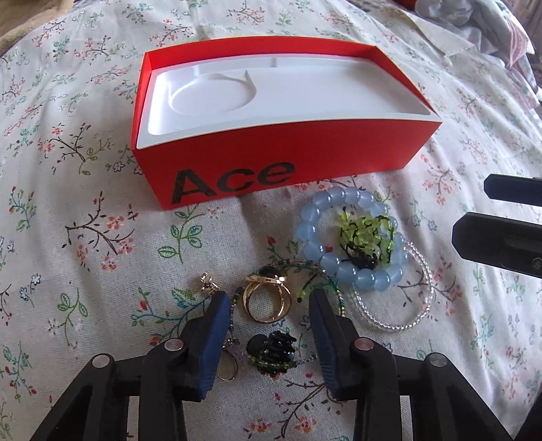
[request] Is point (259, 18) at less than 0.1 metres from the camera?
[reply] no
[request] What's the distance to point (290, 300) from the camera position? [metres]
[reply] Around 0.131 metres.
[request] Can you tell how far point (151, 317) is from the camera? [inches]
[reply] I'd say 4.5 inches.
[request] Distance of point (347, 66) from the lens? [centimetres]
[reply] Roughly 15.3 centimetres from the viewpoint.
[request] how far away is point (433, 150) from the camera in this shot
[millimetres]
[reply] It's roughly 201 millimetres from the lens.
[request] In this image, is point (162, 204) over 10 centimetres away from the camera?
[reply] yes
